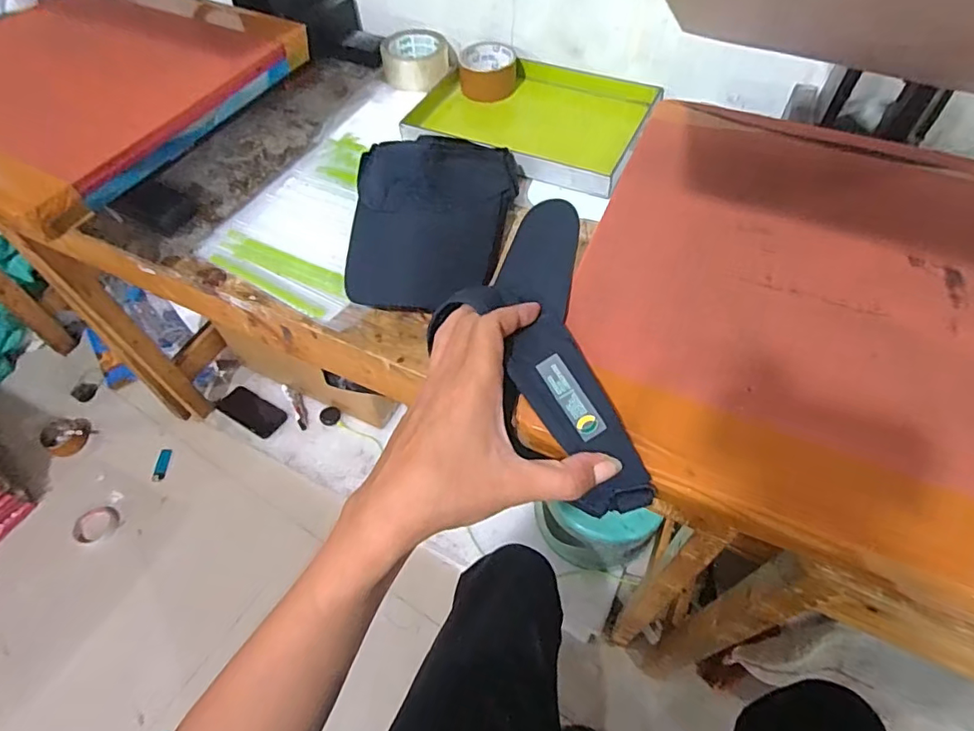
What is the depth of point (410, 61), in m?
0.82
